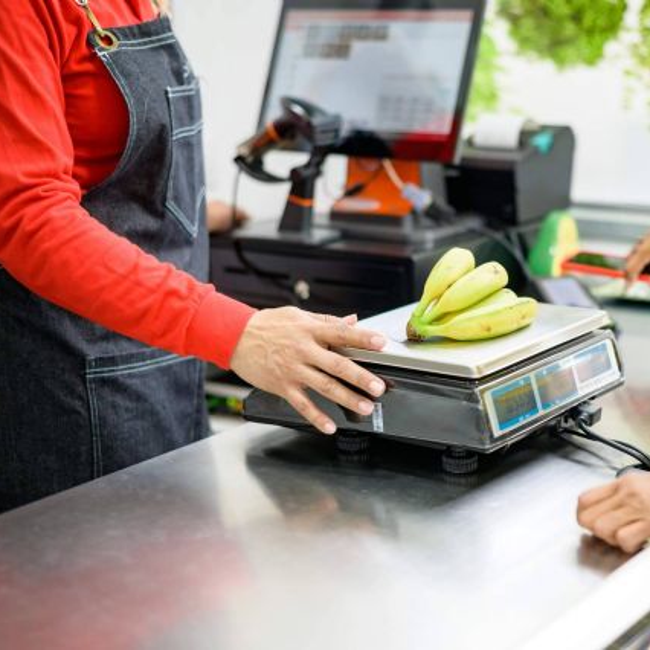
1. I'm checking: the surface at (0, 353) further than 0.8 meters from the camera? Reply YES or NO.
YES
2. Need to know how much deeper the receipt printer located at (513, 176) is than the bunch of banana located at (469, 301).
0.82 meters
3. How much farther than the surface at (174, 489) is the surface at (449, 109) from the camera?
0.75 meters
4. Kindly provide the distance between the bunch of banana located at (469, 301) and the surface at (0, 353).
0.53 meters
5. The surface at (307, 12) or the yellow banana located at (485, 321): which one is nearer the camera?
The yellow banana located at (485, 321)
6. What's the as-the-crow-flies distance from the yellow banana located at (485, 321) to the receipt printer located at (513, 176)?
0.87 meters
